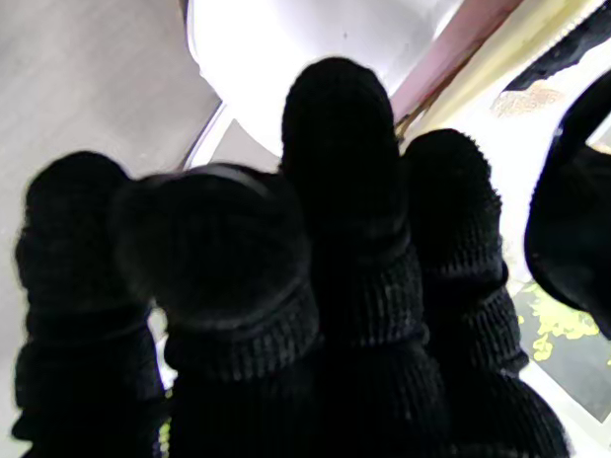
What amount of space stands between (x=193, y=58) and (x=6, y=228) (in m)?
0.077

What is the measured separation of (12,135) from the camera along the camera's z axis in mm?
137

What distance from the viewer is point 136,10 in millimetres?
134

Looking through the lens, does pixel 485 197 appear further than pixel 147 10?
No

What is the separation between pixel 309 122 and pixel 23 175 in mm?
108

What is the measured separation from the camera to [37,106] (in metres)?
0.135

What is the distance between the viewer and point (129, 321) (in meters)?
0.096

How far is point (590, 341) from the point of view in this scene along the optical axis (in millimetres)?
656

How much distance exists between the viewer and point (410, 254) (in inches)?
3.39

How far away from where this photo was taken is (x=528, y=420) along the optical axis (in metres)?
0.092

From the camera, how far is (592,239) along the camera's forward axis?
73 mm

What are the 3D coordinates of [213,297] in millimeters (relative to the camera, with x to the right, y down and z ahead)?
(-10, 8, 63)

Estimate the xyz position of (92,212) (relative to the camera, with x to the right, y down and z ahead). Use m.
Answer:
(-0.032, -0.003, 0.083)

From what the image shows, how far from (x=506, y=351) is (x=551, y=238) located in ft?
0.098

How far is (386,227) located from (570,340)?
0.670m

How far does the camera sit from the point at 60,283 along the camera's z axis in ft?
0.280

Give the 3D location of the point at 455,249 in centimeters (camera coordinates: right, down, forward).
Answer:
(2.7, 0.3, 9.6)

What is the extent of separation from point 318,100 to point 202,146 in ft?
0.522

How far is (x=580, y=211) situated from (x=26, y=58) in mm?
116
